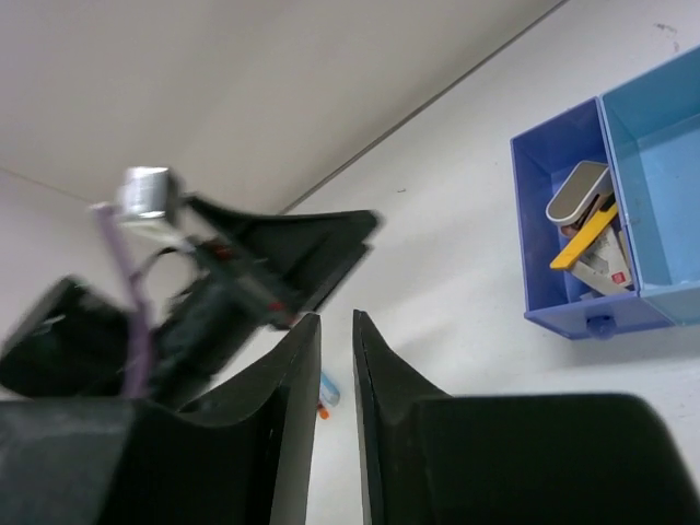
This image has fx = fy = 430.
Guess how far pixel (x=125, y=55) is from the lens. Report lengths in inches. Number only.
23.0
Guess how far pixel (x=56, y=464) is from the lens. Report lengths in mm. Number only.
31
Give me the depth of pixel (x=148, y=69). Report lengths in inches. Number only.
23.9
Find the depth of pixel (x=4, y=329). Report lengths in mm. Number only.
694
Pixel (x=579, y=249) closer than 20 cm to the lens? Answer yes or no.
No
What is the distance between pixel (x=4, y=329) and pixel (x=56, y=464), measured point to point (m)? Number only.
0.862
